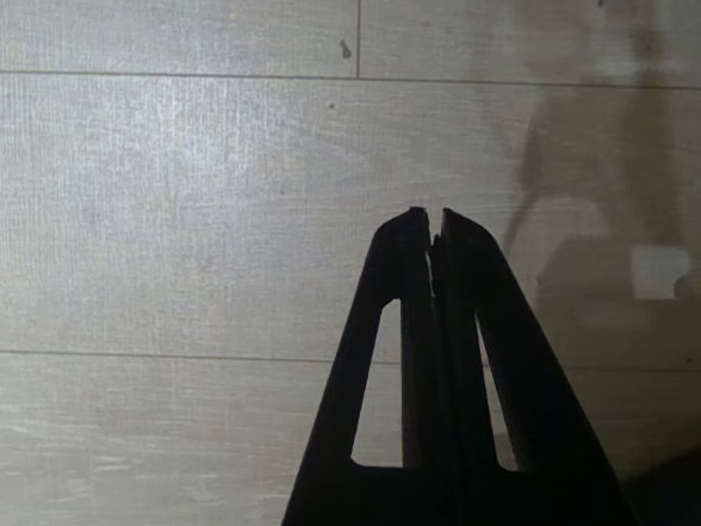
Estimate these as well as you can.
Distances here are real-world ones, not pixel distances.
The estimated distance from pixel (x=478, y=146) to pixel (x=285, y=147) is 13 cm.
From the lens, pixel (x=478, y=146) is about 51 cm away.
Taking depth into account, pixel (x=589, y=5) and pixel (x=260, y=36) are 21 cm apart.
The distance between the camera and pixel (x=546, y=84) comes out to 50 cm.
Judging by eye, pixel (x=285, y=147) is 52 cm from the camera.
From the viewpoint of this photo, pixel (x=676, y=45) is 49 cm away.
